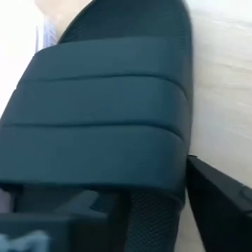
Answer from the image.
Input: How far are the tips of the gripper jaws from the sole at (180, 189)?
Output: That's about 2.1 centimetres.
